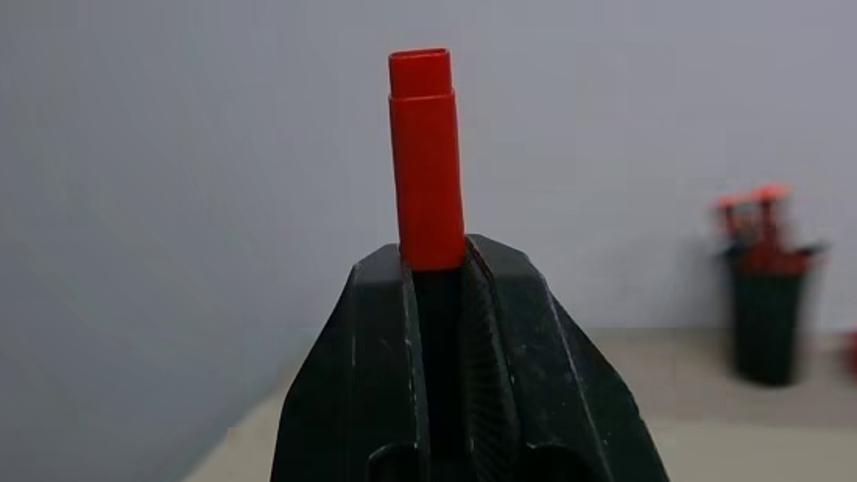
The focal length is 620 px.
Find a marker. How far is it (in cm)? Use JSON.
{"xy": [424, 158], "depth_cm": 8.8}
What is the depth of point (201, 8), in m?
0.801
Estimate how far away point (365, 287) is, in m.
0.079
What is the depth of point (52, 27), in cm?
84.5
